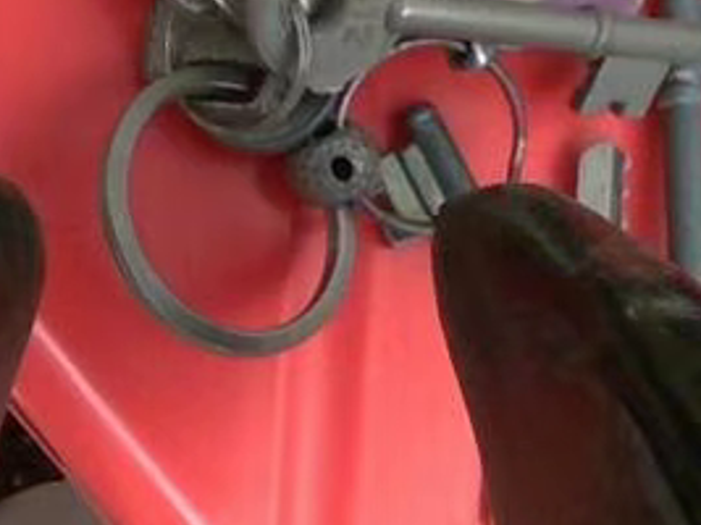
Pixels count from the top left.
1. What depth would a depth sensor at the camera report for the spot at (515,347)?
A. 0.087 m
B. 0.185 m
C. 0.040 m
A.
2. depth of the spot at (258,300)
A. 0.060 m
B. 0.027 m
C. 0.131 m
C.
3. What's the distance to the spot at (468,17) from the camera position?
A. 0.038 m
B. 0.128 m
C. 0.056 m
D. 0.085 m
B.
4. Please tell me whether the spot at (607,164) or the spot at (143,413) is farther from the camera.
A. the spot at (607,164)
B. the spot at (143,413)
A.
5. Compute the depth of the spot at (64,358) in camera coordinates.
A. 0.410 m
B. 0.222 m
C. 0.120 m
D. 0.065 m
C.
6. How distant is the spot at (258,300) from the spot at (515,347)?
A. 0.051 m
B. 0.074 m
A.
